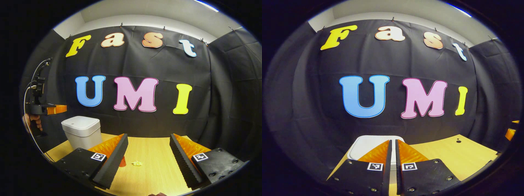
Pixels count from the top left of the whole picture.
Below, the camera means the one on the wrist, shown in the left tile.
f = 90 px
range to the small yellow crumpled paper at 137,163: 415 millimetres
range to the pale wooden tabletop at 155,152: 533 millimetres
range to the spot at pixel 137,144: 673 millimetres
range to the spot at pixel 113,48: 703 millimetres
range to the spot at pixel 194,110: 713 millimetres
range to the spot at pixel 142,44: 707 millimetres
